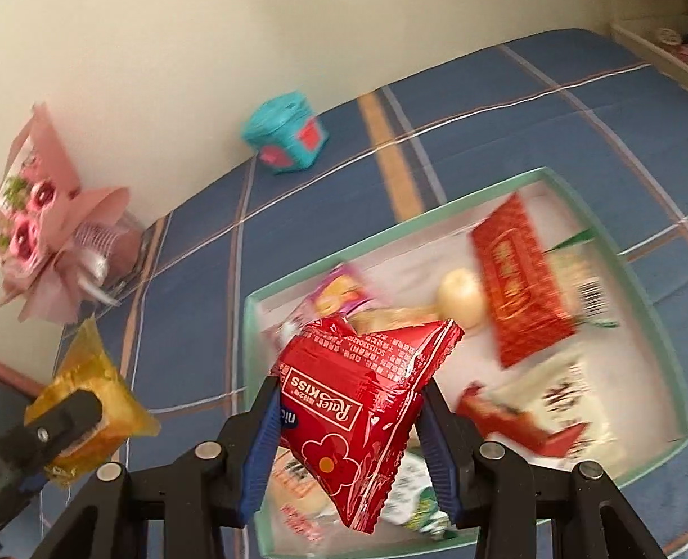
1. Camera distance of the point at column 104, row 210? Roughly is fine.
39 centimeters from the camera.
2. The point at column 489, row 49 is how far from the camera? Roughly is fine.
41 centimeters, roughly.
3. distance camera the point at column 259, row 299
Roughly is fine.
I'd estimate 32 centimeters.
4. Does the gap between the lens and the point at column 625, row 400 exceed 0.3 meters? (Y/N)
N.
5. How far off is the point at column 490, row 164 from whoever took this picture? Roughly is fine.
Depth: 30 centimeters.
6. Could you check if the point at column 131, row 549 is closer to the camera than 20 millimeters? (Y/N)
N.
